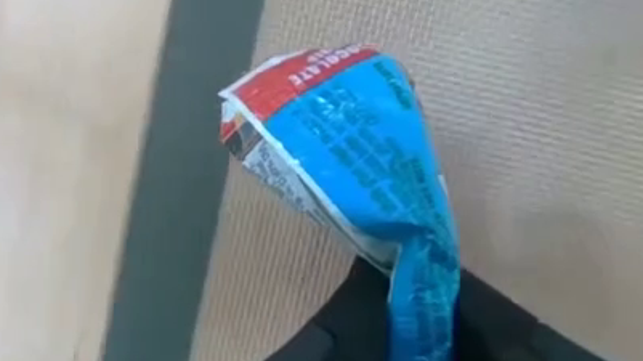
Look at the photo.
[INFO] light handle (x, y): not in view
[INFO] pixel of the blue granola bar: (x=343, y=145)
